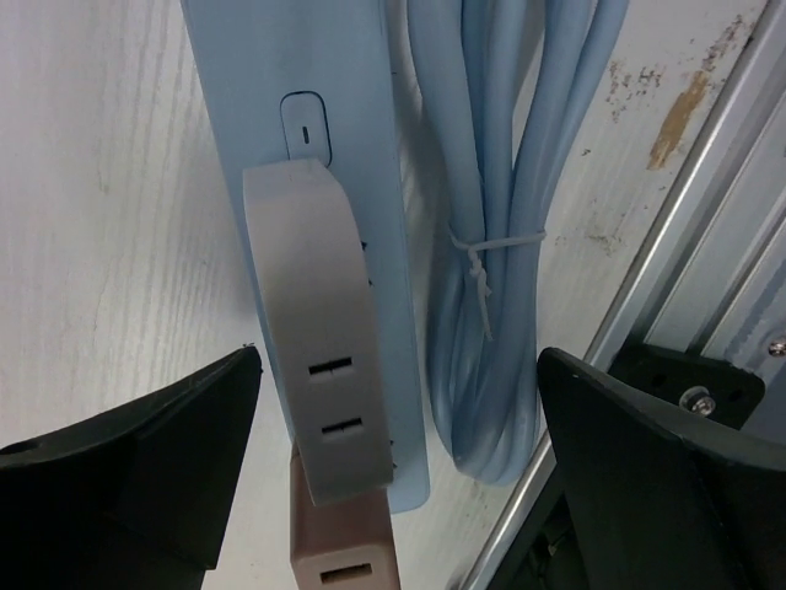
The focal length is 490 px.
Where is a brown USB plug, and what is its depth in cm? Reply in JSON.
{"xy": [342, 550], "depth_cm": 11.2}
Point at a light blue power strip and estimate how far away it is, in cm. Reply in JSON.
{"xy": [292, 70], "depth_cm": 10.3}
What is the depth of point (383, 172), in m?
0.116
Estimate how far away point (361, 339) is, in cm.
9.0
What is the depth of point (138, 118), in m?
0.128
